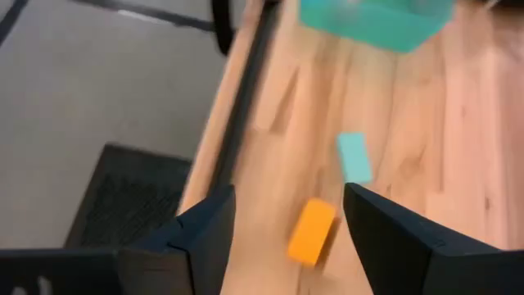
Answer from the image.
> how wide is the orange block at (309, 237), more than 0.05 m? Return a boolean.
false
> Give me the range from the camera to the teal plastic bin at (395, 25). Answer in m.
0.337
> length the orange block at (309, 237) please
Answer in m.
0.062
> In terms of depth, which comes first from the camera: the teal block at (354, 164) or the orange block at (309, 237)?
orange block
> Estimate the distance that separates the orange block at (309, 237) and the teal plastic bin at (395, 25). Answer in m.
0.285
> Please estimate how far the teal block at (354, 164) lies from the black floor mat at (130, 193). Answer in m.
0.463
